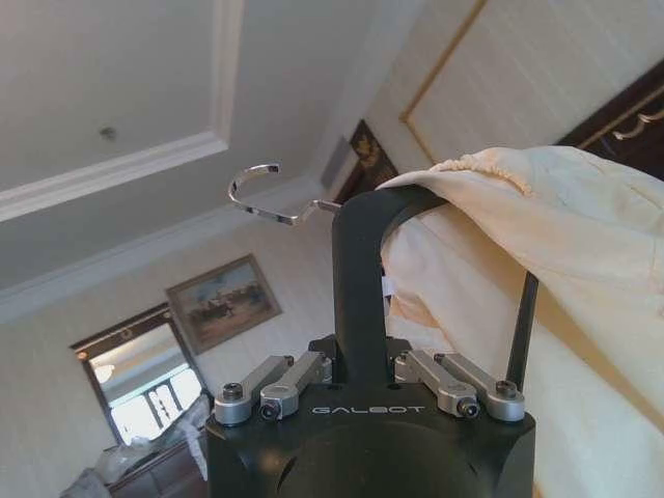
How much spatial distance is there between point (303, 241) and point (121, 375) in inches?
75.89

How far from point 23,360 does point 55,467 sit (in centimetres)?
80.8

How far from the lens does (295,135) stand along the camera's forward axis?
3.377 metres

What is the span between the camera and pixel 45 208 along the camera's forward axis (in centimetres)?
247.9

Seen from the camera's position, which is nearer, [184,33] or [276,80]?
[184,33]

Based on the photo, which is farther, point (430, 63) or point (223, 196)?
point (223, 196)

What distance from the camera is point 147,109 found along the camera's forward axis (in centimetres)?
239.9

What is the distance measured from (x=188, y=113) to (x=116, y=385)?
6.855 feet

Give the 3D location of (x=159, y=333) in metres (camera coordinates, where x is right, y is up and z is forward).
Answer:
(-1.420, -0.643, 3.315)

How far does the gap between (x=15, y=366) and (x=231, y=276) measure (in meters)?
1.712

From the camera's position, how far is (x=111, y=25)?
1812 millimetres

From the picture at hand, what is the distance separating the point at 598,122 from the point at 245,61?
1819mm

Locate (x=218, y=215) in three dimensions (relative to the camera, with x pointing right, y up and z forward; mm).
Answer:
(-1090, 372, 3865)

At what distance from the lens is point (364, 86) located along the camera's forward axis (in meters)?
2.987

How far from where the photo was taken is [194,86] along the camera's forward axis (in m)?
2.438

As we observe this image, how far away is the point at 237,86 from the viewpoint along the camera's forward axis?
246.4cm

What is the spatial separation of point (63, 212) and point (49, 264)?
2.332 ft

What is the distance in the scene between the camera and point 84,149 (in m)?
2.415

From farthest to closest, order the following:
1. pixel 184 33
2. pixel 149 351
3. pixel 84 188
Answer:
pixel 149 351 → pixel 84 188 → pixel 184 33

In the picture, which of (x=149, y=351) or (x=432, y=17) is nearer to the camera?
(x=432, y=17)

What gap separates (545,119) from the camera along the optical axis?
1987mm

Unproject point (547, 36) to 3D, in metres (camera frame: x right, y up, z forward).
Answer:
(0.965, 0.985, 1.831)

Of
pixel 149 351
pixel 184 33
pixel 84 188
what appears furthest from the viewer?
pixel 149 351
